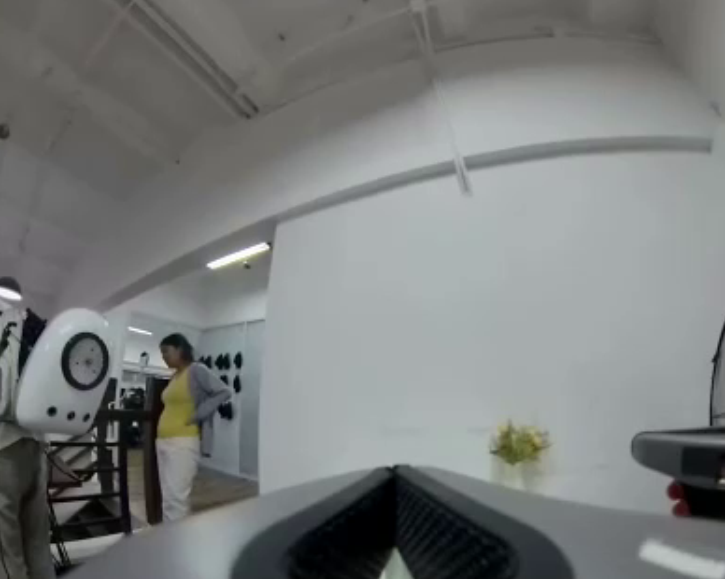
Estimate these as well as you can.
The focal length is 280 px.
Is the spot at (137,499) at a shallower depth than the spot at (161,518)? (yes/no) no
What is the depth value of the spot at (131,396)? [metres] roughly 3.98 m
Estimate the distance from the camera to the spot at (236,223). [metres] roughly 1.66 m
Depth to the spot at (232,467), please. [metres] roughly 3.48 m
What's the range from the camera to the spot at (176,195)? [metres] roughly 2.31 m
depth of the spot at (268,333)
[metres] roughly 1.32 m
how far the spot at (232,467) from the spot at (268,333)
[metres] roughly 3.55 m
